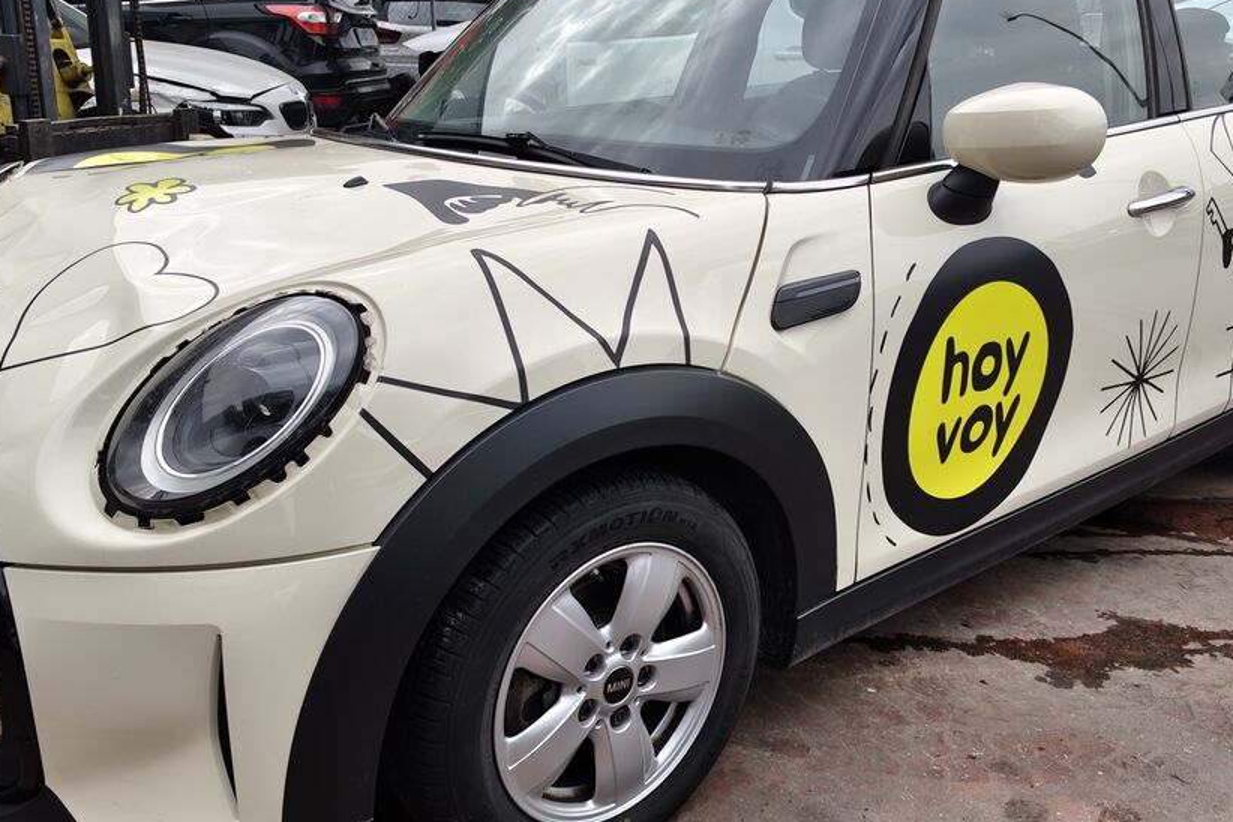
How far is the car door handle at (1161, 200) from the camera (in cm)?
230.8
